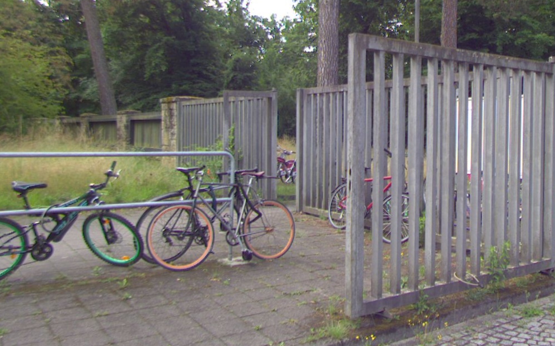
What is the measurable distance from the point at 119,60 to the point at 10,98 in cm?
2350

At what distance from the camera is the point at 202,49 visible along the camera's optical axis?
1915 inches

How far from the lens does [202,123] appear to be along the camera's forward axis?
13.9 metres

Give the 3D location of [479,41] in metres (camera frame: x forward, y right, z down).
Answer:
(35.80, 13.79, -8.66)

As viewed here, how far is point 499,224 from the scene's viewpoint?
6.01 metres

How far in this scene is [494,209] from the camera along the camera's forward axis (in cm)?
498

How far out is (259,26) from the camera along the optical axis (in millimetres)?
78406

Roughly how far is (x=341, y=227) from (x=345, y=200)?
1.59 ft

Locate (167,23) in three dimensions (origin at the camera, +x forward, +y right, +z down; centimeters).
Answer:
(5175, -974, -1313)

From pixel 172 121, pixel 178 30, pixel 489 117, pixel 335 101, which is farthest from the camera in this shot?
pixel 178 30

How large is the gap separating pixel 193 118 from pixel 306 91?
5484mm

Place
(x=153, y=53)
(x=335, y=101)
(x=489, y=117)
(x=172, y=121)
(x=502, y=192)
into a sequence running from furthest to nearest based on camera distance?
(x=153, y=53)
(x=172, y=121)
(x=335, y=101)
(x=502, y=192)
(x=489, y=117)

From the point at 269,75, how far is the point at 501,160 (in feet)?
142

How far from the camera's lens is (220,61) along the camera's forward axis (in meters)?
45.4

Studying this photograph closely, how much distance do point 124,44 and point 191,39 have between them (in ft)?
19.8

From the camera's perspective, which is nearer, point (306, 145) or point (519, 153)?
point (519, 153)

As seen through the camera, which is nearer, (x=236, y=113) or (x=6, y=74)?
(x=236, y=113)

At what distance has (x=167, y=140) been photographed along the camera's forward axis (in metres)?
15.9

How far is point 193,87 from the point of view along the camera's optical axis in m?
47.8

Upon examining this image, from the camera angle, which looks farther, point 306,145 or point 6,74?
point 6,74

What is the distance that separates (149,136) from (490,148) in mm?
15530

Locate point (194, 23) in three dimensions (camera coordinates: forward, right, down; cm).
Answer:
(4912, -702, -1253)

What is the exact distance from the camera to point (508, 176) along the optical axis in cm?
506
